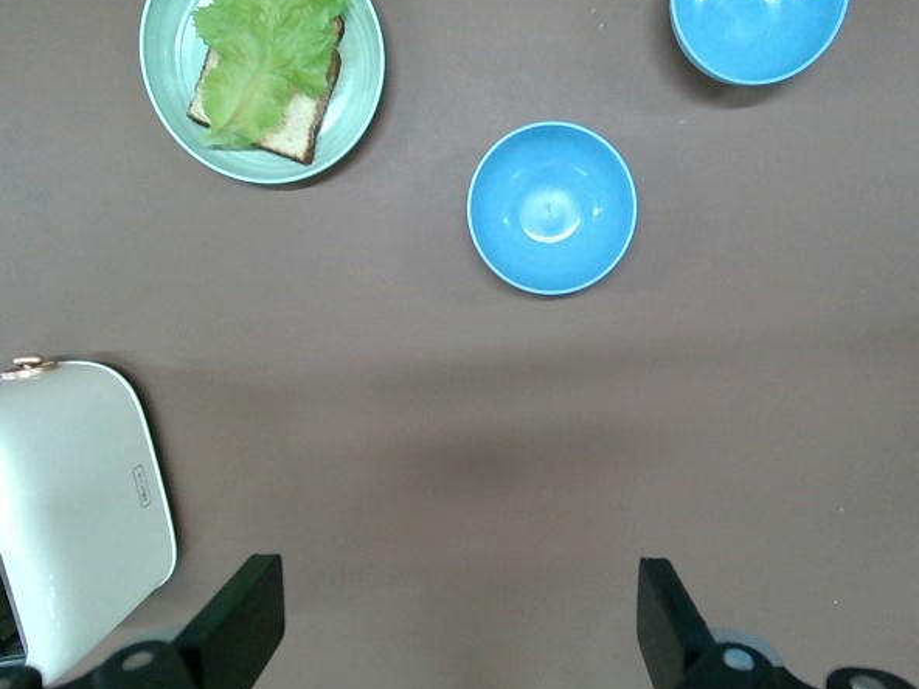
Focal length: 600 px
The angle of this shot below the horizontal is 79 degrees.
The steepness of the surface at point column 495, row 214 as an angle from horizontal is 37 degrees.
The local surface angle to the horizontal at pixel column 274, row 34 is 9 degrees.
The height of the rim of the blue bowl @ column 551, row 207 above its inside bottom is 4 centimeters.
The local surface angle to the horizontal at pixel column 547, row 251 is 16 degrees.
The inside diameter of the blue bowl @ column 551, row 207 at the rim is 12 centimeters.
